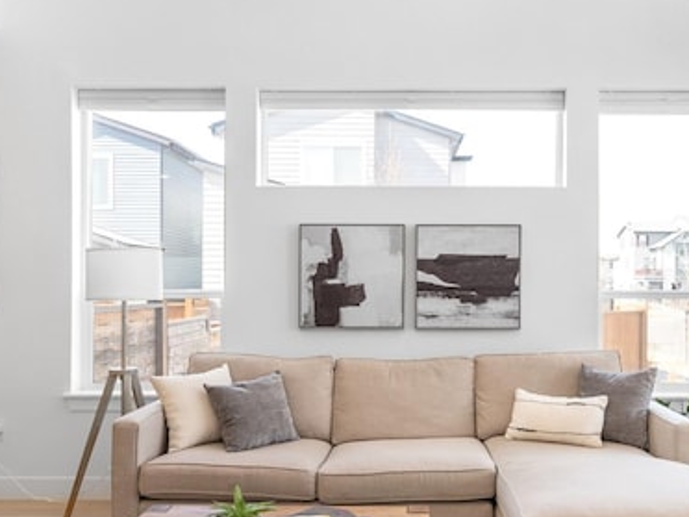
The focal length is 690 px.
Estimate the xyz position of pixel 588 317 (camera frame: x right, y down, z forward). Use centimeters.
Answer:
(141, 34, 388)

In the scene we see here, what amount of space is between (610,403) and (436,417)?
34.3 inches

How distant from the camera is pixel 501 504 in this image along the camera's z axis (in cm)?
273

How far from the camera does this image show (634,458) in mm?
2820

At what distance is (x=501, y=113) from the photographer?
4.09 metres

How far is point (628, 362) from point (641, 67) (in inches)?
67.9

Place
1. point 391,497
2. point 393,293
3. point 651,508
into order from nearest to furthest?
point 651,508
point 391,497
point 393,293

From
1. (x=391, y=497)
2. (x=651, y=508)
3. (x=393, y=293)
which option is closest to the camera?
(x=651, y=508)

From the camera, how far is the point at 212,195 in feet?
14.1

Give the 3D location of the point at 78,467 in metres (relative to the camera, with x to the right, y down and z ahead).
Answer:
(-1.48, 1.18, 4.01)

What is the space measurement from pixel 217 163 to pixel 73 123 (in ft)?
2.77

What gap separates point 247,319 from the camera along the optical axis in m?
4.06

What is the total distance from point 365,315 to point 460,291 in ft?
1.84

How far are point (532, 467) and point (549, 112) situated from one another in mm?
2210

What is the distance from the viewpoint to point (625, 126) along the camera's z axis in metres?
4.05

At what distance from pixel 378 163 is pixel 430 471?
75.6 inches

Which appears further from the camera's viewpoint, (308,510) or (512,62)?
(512,62)

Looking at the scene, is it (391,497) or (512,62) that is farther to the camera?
(512,62)

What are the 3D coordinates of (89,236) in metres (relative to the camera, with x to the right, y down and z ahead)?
(-1.51, -0.13, 4.35)

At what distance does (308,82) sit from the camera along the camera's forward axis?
13.5 feet

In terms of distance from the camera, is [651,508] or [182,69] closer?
[651,508]

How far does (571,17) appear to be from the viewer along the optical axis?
3947mm

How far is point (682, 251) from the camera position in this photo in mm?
3975
